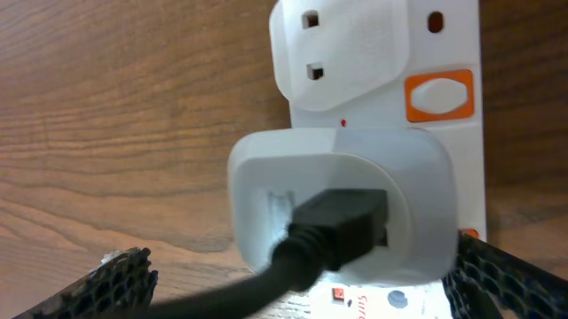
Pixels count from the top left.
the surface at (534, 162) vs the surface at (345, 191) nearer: The surface at (345, 191).
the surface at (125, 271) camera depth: 8 centimetres.
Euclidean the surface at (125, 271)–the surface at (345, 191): 7 centimetres.
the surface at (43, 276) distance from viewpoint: 27 centimetres.
